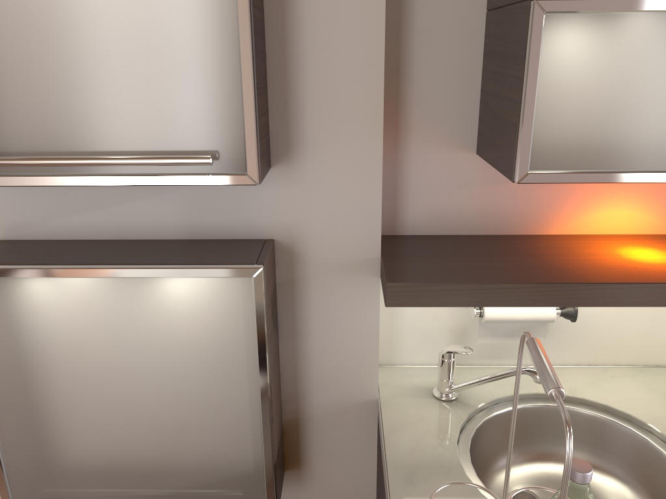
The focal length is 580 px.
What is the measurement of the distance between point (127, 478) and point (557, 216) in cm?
112

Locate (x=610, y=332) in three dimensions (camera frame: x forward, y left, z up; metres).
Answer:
(1.44, -0.69, -0.21)

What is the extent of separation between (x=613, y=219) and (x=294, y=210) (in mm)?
748

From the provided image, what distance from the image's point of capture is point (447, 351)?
4.24 feet

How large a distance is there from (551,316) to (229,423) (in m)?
0.75

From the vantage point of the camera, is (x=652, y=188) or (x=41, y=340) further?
(x=652, y=188)

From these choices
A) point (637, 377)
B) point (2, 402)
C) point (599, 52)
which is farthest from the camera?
point (637, 377)

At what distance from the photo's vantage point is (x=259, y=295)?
1.08 metres

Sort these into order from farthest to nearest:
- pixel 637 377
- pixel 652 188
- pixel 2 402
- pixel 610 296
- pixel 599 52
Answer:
1. pixel 637 377
2. pixel 652 188
3. pixel 2 402
4. pixel 610 296
5. pixel 599 52

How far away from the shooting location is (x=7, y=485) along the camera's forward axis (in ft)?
4.07

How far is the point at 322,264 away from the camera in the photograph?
4.05ft

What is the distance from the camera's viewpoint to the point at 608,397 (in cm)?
134

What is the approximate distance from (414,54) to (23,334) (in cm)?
98

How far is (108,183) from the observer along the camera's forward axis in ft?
3.33

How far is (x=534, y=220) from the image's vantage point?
4.42ft

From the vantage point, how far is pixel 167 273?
3.50 feet

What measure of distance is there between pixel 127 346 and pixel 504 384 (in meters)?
0.87

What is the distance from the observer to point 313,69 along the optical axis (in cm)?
110

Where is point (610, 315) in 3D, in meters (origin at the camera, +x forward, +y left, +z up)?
(1.42, -0.68, -0.16)

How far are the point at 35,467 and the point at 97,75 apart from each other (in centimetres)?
84

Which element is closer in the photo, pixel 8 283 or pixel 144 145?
pixel 144 145

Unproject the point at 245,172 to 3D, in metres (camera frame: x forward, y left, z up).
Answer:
(1.01, 0.15, 0.13)

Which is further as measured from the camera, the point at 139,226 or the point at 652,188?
the point at 652,188
